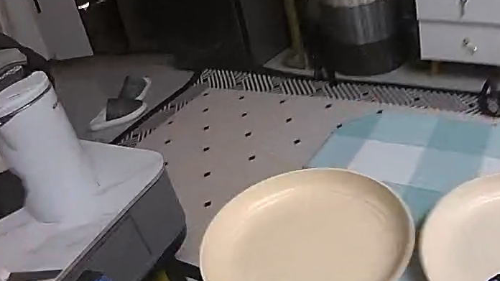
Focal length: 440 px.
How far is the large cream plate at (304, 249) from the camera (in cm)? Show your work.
True size ≈ 20.1 cm
Opposite edges: (203, 277), (410, 218)
Apparent size = √((410 - 203)² + (277 - 218)²) = 215 px
Depth = focal length × true size / apparent size = 440 × 20.1 / 215 = 41.1 cm
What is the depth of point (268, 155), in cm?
137.8
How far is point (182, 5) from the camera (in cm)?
195.0
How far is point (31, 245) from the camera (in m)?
0.636
